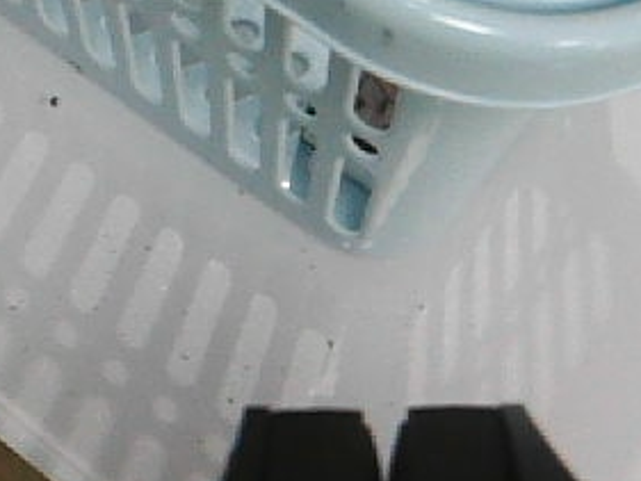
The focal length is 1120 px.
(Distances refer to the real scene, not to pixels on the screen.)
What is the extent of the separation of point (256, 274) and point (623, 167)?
141 millimetres

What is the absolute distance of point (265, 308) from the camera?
36.8cm

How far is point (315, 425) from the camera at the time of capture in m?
0.11

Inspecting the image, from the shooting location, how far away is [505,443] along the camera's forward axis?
108mm

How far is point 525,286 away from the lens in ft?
1.26

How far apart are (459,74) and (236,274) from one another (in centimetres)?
18.3

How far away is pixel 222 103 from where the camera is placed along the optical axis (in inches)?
12.76

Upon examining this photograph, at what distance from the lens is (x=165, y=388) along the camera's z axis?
0.35m

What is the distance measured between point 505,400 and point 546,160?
9.2cm

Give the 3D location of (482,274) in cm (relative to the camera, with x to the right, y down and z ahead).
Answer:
(5.5, 1.2, 38.3)

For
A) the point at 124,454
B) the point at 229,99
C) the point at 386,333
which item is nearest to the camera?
the point at 229,99

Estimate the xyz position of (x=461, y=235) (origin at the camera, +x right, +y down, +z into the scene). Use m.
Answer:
(0.049, -0.002, 0.388)

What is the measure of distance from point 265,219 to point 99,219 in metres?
0.06

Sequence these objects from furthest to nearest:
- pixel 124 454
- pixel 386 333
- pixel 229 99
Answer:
pixel 386 333, pixel 124 454, pixel 229 99

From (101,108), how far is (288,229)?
0.255 feet

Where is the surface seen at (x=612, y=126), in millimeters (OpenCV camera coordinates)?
(109, -42, 413)

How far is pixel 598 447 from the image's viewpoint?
0.36 m

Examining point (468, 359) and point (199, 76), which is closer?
point (199, 76)

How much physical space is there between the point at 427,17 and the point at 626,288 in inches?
8.59

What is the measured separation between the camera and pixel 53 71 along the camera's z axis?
1.288 feet

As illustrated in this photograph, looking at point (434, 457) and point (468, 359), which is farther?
point (468, 359)

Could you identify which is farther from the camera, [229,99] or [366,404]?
[366,404]

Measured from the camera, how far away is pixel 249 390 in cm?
35.7
